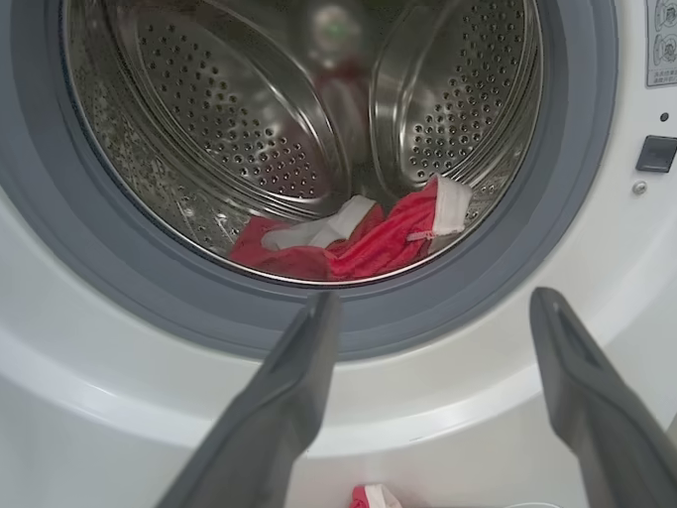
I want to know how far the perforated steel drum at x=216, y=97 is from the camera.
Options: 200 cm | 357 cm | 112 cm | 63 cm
63 cm
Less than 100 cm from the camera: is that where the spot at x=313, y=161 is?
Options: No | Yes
Yes
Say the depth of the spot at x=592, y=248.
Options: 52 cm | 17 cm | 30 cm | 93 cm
30 cm
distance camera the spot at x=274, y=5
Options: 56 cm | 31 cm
56 cm
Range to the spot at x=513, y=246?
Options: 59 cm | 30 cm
30 cm
